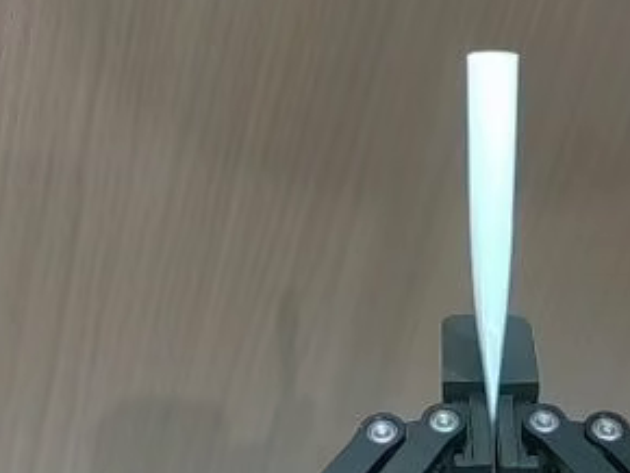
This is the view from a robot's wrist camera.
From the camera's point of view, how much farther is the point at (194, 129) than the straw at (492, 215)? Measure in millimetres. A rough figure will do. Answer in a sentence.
The gap is 145 mm.

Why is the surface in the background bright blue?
It isn't blue; it's brownish grey.

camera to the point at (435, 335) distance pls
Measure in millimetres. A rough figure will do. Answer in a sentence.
I'd estimate 434 mm.

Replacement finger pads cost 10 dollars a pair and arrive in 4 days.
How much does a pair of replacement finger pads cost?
A pair of replacement finger pads costs 10 dollars.

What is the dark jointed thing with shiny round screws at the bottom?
A robot gripper.

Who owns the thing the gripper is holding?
Can't tell from the photo.

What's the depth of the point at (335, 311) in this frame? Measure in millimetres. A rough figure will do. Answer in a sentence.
That's 386 mm.

